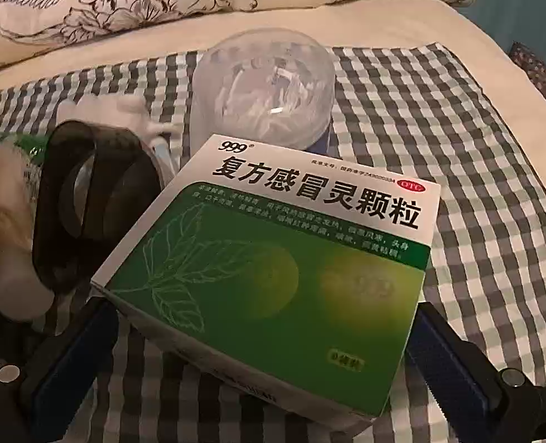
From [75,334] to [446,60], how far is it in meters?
0.334

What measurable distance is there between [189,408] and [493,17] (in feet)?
5.411

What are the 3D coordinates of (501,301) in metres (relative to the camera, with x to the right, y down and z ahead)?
(0.127, 0.046, 0.158)

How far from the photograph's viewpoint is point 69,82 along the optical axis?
0.274 m

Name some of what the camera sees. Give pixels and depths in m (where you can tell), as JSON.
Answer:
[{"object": "dark translucent cup", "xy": [90, 196], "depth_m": 0.126}, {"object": "clear plastic tub", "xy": [262, 91]}]

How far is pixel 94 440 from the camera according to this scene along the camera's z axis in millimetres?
121

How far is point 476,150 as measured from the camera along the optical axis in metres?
0.212

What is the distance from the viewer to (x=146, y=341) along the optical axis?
15.5 cm

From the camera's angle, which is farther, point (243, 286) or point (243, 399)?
point (243, 399)

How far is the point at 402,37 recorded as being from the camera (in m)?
0.318

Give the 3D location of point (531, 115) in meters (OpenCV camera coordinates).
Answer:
(0.252, -0.098, 0.253)

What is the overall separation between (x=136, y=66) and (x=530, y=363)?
14.49 inches

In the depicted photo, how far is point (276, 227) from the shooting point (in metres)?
0.110

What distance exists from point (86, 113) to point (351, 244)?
180 mm

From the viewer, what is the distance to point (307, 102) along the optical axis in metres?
0.141

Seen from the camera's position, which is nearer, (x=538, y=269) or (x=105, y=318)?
(x=105, y=318)

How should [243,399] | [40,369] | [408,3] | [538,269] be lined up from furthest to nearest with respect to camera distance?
[408,3] → [538,269] → [243,399] → [40,369]

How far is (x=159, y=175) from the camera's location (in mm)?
165
